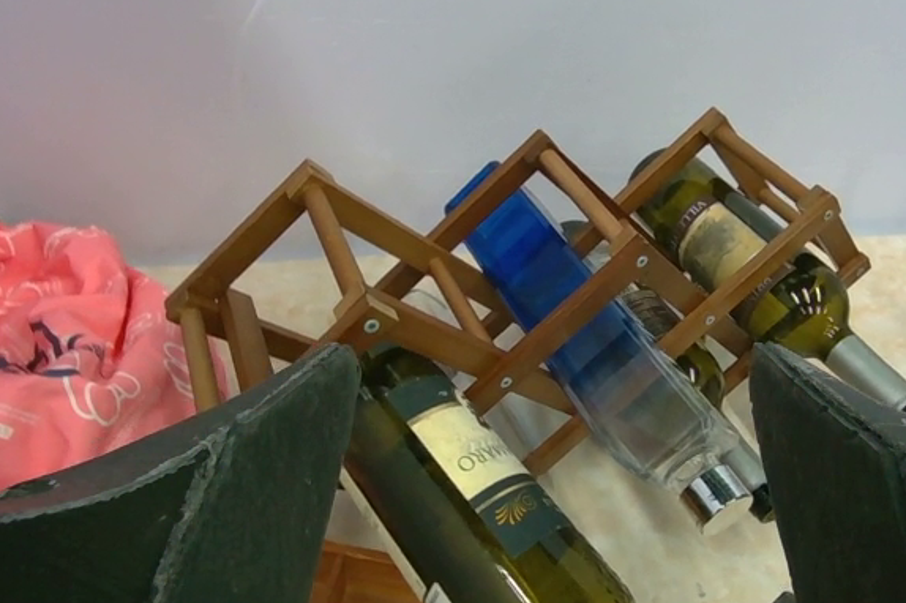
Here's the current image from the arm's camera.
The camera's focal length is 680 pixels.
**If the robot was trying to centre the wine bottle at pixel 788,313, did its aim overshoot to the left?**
yes

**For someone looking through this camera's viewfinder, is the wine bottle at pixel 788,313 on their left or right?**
right

